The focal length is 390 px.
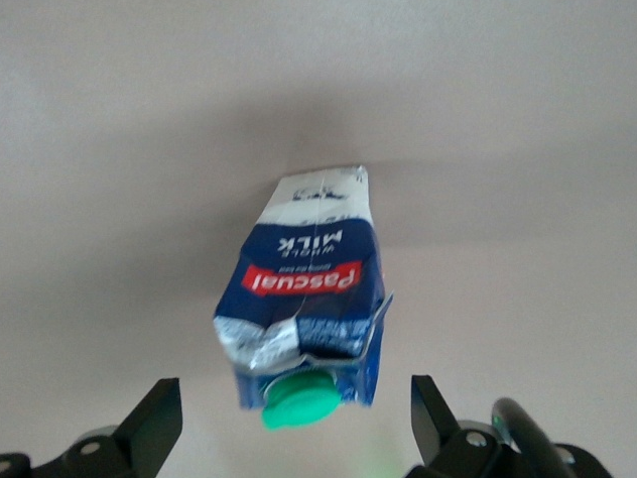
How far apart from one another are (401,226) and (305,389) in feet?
0.717

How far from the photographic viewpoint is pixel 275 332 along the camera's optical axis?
0.508ft

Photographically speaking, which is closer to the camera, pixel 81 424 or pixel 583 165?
pixel 583 165

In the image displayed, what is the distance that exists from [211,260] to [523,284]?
0.302 meters

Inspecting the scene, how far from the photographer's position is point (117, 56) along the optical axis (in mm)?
296

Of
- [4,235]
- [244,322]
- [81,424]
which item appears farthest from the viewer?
[81,424]

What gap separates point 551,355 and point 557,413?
94 mm

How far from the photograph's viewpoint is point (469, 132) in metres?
0.313

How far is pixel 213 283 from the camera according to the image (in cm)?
38.1

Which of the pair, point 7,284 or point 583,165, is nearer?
point 583,165

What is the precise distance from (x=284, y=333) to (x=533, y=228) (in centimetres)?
28.7

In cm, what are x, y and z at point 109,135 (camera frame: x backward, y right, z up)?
(-32.2, -17.3, 8.5)

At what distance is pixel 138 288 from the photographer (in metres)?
0.386

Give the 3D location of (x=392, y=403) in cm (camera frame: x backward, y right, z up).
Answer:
(-44.8, 8.6, -19.1)

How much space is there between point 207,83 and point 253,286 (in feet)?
0.643

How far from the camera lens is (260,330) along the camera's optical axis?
6.19 inches

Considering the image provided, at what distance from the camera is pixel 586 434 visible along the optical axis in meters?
0.462

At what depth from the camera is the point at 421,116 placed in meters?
0.309

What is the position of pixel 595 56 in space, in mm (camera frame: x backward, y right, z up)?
(-287, 206, 136)

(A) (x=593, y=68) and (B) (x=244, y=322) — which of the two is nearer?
(B) (x=244, y=322)

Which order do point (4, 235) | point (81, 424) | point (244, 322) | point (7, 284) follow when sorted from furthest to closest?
point (81, 424) > point (7, 284) > point (4, 235) > point (244, 322)

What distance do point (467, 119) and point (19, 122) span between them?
363 mm

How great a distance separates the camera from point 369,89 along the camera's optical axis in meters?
0.301
